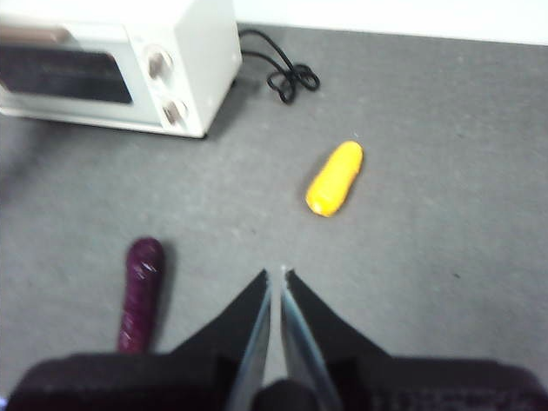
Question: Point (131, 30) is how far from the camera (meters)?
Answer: 0.466 m

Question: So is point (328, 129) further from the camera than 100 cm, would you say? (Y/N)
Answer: N

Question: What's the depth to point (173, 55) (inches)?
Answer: 18.9 in

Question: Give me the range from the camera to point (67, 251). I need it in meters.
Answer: 0.506 m

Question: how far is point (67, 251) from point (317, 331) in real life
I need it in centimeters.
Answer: 49.9 cm

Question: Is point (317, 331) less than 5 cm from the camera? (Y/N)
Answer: N

